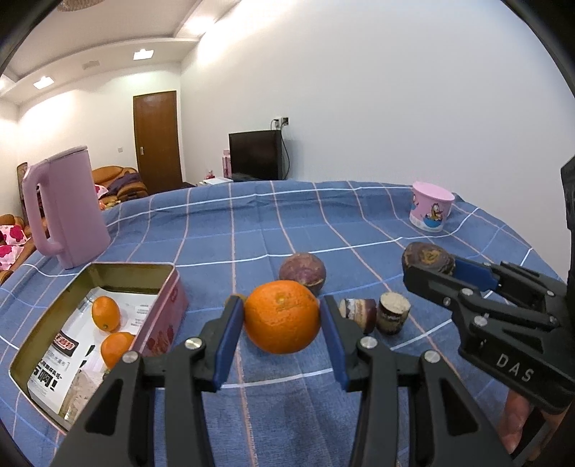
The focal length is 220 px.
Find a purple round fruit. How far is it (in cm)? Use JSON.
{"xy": [304, 268], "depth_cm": 21.8}
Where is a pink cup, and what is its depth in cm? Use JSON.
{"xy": [432, 200], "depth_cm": 35.7}
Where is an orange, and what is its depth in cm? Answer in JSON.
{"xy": [282, 311], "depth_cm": 11.1}
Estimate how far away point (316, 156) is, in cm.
147.4
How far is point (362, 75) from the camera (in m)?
0.942
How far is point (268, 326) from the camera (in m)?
0.109
